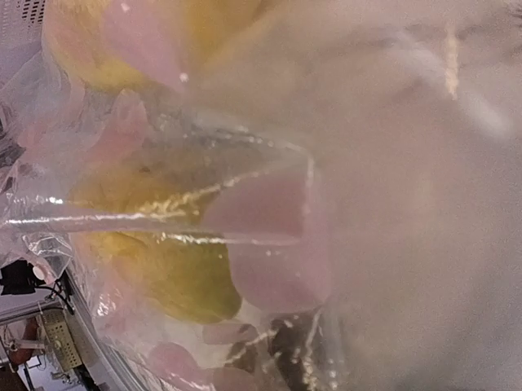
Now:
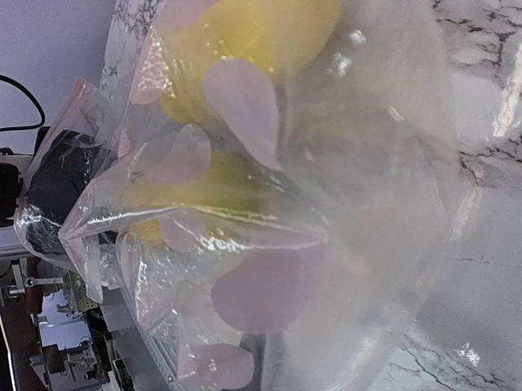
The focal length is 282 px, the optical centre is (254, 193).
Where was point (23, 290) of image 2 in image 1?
[7, 359]
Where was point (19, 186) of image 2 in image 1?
out of view
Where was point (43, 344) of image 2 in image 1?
out of view
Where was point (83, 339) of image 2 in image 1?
out of view
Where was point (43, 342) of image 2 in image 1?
out of view
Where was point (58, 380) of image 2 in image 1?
out of view
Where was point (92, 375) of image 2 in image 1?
out of view
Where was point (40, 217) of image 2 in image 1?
out of view
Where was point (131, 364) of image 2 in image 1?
out of view
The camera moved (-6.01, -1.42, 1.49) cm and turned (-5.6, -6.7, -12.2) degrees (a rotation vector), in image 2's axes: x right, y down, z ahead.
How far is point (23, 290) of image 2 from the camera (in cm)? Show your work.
In image 1: (7, 359)
Lens distortion: too large to triangulate
Estimated depth ≈ 72.5 cm
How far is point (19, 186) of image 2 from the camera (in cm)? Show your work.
In image 1: out of view, so can't triangulate
Estimated depth ≈ 17.9 cm
